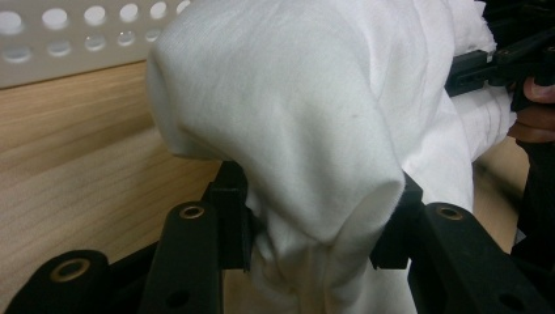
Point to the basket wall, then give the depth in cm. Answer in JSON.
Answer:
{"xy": [72, 35], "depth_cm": 12.3}

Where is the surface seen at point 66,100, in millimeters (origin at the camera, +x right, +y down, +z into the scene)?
(-102, -27, 136)

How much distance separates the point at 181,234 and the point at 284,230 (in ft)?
0.098

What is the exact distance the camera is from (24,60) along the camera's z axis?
0.119 metres

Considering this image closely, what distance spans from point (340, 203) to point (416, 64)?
63 mm

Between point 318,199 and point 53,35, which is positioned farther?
point 53,35

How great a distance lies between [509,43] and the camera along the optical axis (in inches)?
7.90

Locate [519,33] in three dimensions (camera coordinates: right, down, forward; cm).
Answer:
(17.3, -8.8, 20.1)

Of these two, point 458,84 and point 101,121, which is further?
point 458,84

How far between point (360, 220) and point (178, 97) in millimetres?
59

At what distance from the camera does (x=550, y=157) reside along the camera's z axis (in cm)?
22.6

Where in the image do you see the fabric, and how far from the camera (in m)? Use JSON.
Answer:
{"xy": [308, 123], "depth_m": 0.072}

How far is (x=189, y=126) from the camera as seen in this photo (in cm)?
8.0

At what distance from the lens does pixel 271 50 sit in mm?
77

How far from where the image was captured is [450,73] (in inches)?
7.01

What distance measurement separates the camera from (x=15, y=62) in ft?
0.383

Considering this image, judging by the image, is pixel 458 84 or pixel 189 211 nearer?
pixel 189 211

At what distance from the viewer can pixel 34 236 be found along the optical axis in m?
0.108

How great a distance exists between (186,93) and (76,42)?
8.8cm
